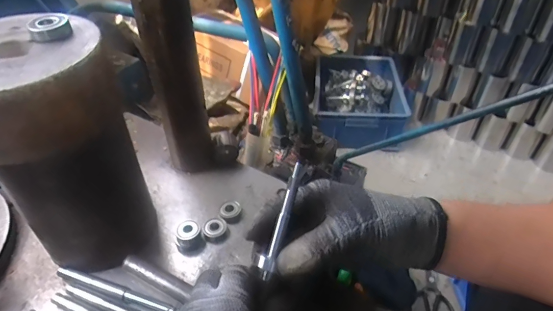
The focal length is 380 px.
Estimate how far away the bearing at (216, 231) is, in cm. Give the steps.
Edge pixels: (202, 230), (228, 230)
Real size ≈ 3.4 cm
Size in pixels = 228 − 202 = 26 px
Distance from the camera = focal length × real size / size in pixels = 380 × 3.4 / 26 = 49.7 cm
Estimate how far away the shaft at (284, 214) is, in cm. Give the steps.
Edge pixels: (300, 161), (261, 279)
Real size ≈ 10.4 cm
Size in pixels = √((300 − 261)² + (279 − 161)²) = 124 px
Distance from the camera = focal length × real size / size in pixels = 380 × 10.4 / 124 = 31.9 cm
